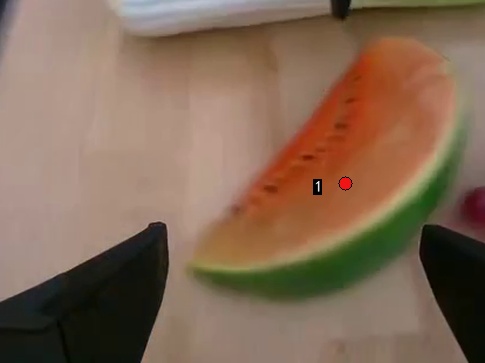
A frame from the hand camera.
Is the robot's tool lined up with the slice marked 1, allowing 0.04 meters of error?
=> Yes
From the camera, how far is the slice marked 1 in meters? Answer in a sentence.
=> In this image, the depth of the slice marked 1 is roughly 0.136 meters.
